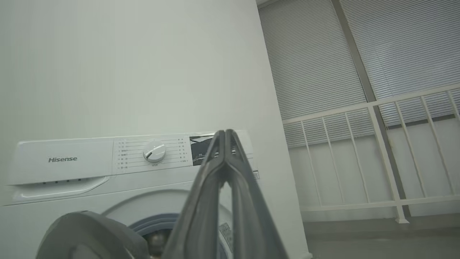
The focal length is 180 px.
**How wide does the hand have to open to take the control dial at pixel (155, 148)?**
About 5.4 cm.

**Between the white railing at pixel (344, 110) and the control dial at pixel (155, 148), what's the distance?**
About 157.5 cm.

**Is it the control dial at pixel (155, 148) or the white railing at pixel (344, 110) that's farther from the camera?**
The white railing.

